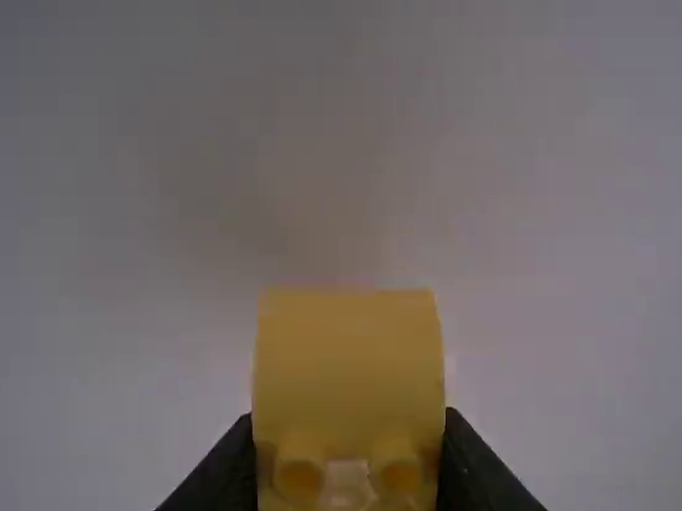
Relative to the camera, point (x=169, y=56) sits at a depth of 10.1 cm.
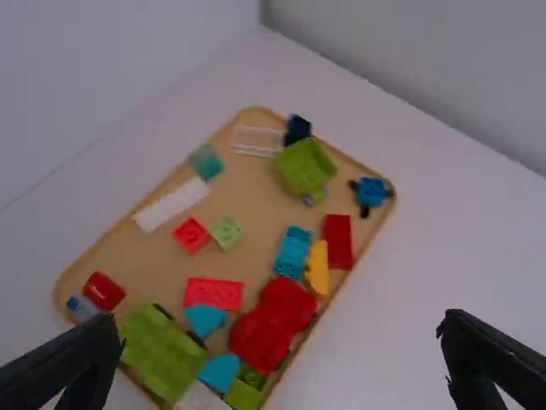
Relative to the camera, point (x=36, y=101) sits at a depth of 38.5 cm.
